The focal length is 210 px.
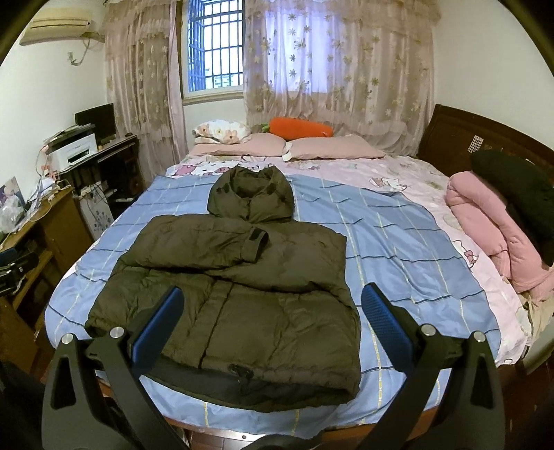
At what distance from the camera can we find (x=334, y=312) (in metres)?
0.377

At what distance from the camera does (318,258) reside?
1.587 ft

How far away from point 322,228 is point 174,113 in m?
1.665

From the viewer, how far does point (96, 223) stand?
1254 millimetres

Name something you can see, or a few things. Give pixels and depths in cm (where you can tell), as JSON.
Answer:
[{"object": "blue checked sheet", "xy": [398, 249], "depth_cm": 58.0}, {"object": "folded pink quilt", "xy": [485, 235]}, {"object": "floral pillow", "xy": [222, 132], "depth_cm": 132.6}, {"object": "dark olive puffer jacket", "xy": [235, 301], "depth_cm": 42.0}]

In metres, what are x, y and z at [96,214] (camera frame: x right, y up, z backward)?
(-1.404, 0.089, -1.245)

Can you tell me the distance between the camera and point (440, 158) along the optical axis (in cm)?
130.8

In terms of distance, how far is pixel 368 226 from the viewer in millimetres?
659

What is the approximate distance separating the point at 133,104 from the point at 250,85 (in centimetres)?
111.9

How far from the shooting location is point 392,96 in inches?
53.17

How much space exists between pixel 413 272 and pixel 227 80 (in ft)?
8.379

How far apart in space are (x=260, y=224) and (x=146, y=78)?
68.87 inches

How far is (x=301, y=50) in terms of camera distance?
3.975 ft

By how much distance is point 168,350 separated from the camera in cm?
30.6

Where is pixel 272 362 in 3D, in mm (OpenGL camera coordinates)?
(-3, -222, -294)

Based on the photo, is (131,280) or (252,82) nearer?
(131,280)

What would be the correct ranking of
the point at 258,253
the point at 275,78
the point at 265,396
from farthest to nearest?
1. the point at 275,78
2. the point at 258,253
3. the point at 265,396

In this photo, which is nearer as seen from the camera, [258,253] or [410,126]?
[258,253]
